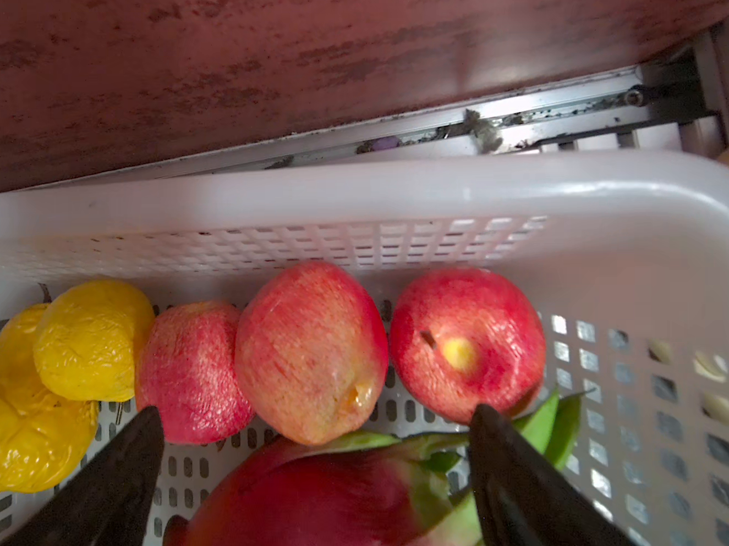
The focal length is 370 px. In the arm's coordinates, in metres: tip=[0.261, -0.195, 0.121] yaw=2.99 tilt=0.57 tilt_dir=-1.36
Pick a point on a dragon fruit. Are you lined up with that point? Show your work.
Dragon fruit: at (304, 497)
Where the gripper would land: (326, 387)
Error right in the image: about -0.011 m
Error up in the image: about -0.043 m
Image right, in the arm's axes = (cos(yaw), sin(yaw)) = (cos(2.99), sin(2.99)) = (-0.989, 0.151)
Image up, in the arm's axes = (-sin(yaw), cos(yaw)) = (-0.151, -0.989)
Move = error right * image right + error up * image up = -0.011 * (-0.989, 0.151) + (-0.043) * (-0.151, -0.989) = (0.017, 0.041) m
Target = tip + move = (0.261, -0.195) + (0.017, 0.041) = (0.278, -0.154) m
Length of the move = sqrt(0.017^2 + 0.041^2) = 0.044 m
Lined up (within 0.02 m)? 0.044 >= 0.02, so no
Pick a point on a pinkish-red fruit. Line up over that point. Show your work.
Pinkish-red fruit: at (312, 349)
Where the gripper would land: (326, 387)
Error right in the image: about -0.005 m
Error up in the image: about 0.011 m
Image right, in the arm's axes = (cos(yaw), sin(yaw)) = (cos(2.99), sin(2.99)) = (-0.989, 0.151)
Image up, in the arm's axes = (-sin(yaw), cos(yaw)) = (-0.151, -0.989)
Move = error right * image right + error up * image up = -0.005 * (-0.989, 0.151) + 0.011 * (-0.151, -0.989) = (0.003, -0.012) m
Target = tip + move = (0.261, -0.195) + (0.003, -0.012) = (0.264, -0.207) m
Length of the move = sqrt(0.003^2 + (-0.012)^2) = 0.012 m
Lined up before the move (within 0.02 m)? 0.012 < 0.02, so yes
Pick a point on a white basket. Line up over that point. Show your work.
White basket: at (304, 195)
Where the gripper would land: (326, 387)
Error right in the image: about -0.003 m
Error up in the image: about 0.057 m
Image right, in the arm's axes = (cos(yaw), sin(yaw)) = (cos(2.99), sin(2.99)) = (-0.989, 0.151)
Image up, in the arm's axes = (-sin(yaw), cos(yaw)) = (-0.151, -0.989)
Move = error right * image right + error up * image up = -0.003 * (-0.989, 0.151) + 0.057 * (-0.151, -0.989) = (-0.006, -0.057) m
Target = tip + move = (0.261, -0.195) + (-0.006, -0.057) = (0.255, -0.252) m
Length of the move = sqrt((-0.006)^2 + (-0.057)^2) = 0.057 m
Lined up before the move (within 0.02 m)? 0.057 >= 0.02, so no
